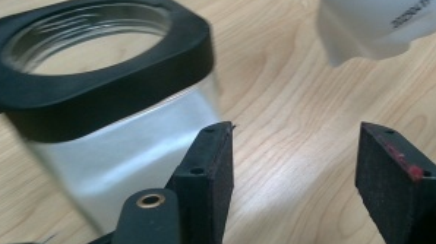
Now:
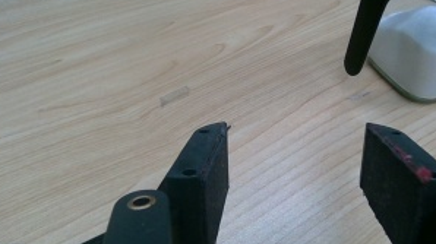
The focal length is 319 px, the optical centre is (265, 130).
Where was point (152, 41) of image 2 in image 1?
out of view
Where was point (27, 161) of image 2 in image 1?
out of view
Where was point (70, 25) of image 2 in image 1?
out of view
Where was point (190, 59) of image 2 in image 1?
out of view
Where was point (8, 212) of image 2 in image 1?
out of view
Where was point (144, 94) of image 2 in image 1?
out of view
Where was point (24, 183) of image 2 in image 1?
out of view
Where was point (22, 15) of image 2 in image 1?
out of view
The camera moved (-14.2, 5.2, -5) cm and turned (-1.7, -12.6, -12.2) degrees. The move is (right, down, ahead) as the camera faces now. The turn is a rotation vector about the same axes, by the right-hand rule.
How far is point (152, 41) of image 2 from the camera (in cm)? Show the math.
Same point in image 1: out of view, so can't triangulate
Estimated depth ≈ 27.0 cm
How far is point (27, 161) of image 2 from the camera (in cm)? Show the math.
Same point in image 1: out of view, so can't triangulate
Estimated depth ≈ 18.1 cm
